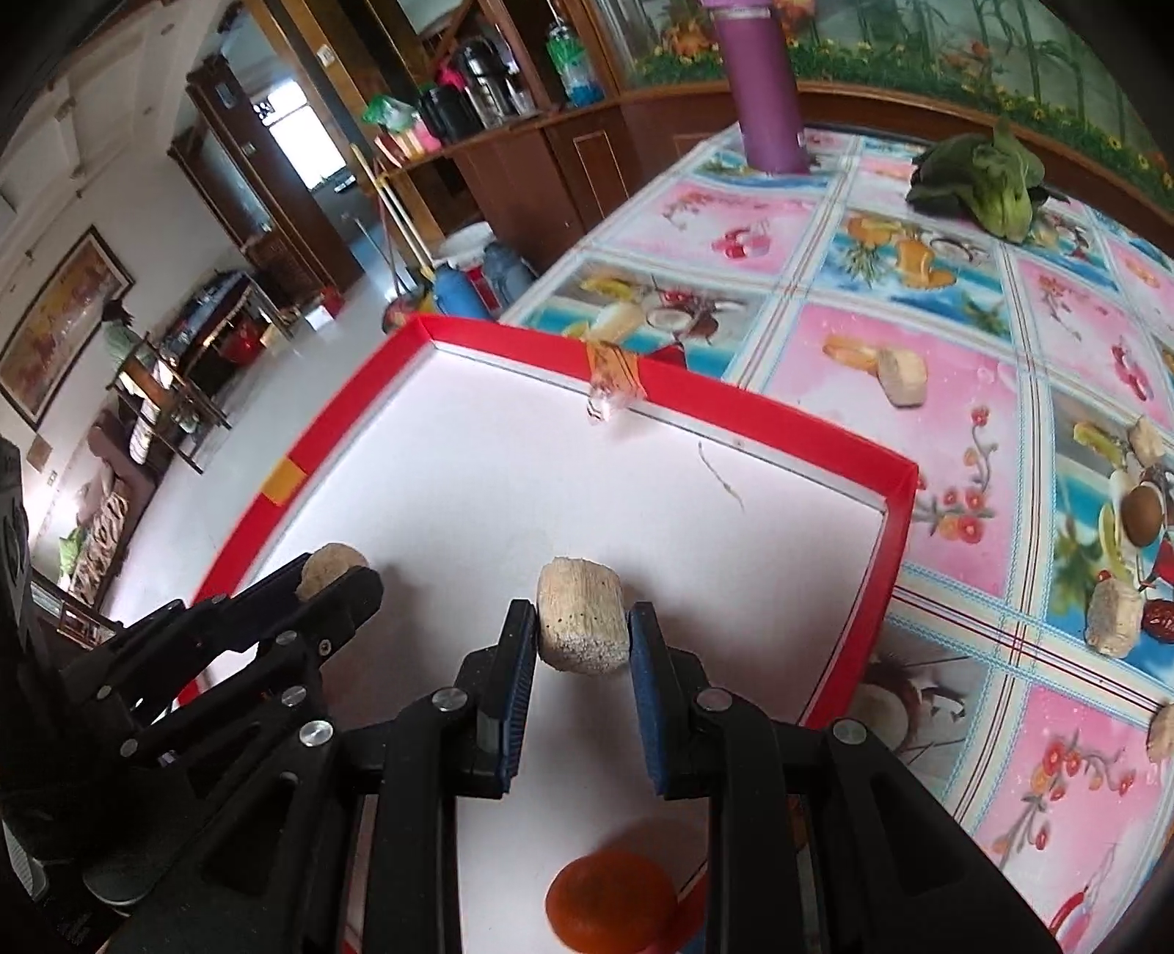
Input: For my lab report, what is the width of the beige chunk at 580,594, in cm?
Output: 2 cm
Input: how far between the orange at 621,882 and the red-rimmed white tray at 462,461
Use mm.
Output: 175 mm
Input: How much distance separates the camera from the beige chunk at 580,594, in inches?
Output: 5 in
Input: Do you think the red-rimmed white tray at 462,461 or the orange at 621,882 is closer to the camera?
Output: the orange
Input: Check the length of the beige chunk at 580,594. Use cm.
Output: 3 cm
